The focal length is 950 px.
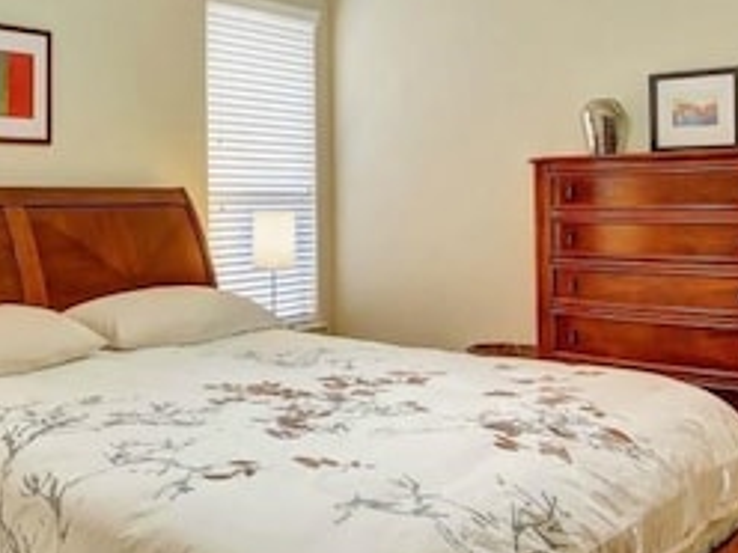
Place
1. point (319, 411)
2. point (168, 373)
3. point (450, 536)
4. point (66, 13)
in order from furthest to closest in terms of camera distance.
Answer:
point (66, 13) → point (168, 373) → point (319, 411) → point (450, 536)

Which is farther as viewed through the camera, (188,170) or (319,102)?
(319,102)

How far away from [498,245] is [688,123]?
106 centimetres

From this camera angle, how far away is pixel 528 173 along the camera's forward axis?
197 inches

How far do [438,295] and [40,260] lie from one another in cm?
235

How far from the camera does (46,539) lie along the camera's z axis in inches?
74.0

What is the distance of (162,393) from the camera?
2731 mm

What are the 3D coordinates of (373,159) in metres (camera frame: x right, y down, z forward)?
(0.00, -0.68, 5.55)

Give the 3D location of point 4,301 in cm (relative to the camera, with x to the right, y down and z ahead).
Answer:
(-141, 11, 352)

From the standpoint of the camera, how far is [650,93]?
4.65m

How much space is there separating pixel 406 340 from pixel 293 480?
3.58m

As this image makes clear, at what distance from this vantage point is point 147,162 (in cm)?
448

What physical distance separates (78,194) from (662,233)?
95.6 inches

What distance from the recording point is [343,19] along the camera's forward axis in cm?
559

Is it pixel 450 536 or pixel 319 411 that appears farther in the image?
pixel 319 411

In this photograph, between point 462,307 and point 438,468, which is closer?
point 438,468

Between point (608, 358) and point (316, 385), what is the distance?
186cm

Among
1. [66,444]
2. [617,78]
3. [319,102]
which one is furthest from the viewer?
[319,102]

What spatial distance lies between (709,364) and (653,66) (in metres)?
1.36

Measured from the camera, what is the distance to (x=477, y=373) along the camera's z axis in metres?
3.23

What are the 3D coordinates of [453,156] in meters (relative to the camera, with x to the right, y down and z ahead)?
(0.41, -0.65, 5.25)

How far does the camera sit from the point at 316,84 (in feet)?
18.3

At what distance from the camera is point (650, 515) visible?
2.32 metres
